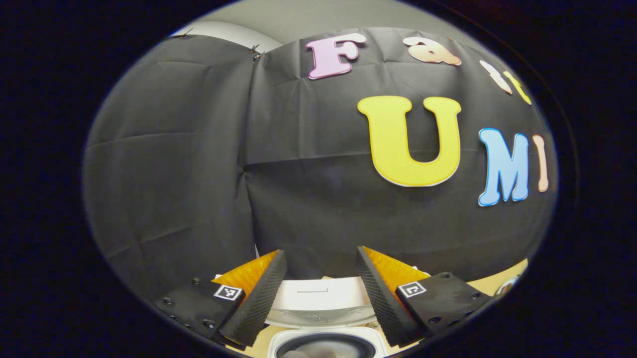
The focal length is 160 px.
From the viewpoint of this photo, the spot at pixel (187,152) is 440 millimetres away.
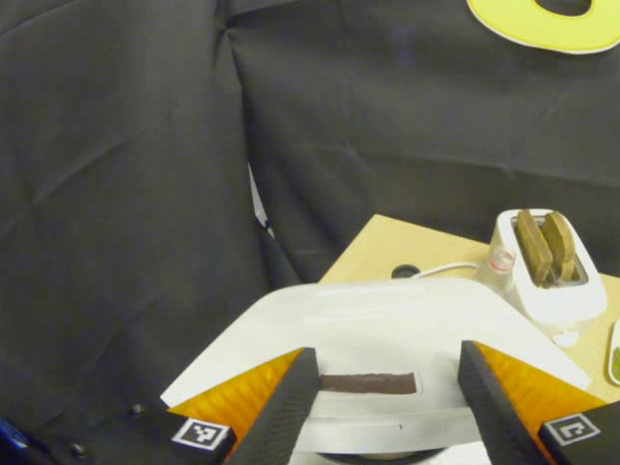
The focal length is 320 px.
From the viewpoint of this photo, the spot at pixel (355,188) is 618 millimetres away.
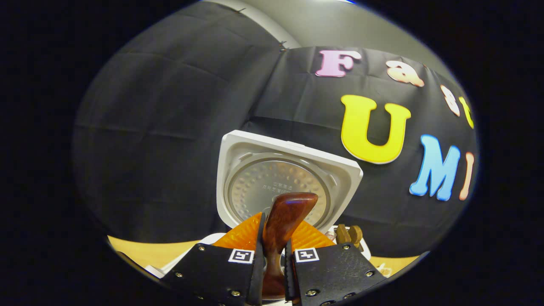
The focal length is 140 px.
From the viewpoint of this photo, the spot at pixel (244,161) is 197 millimetres away.
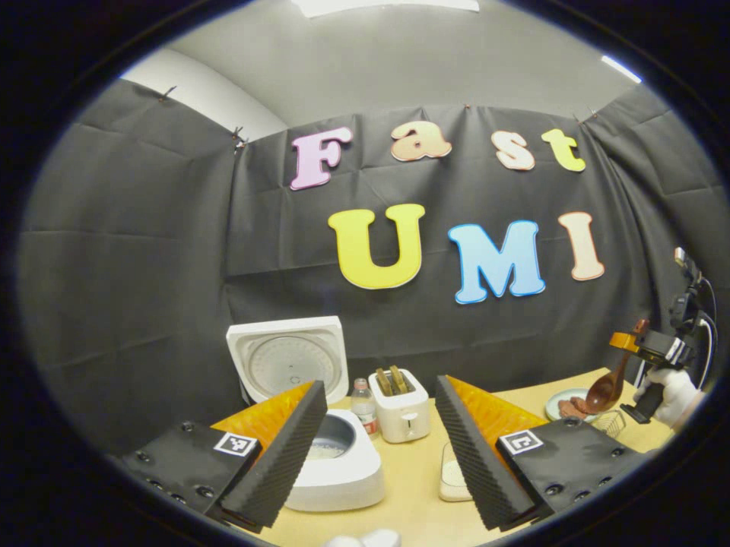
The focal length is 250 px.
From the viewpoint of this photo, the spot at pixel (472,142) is 822 millimetres away.
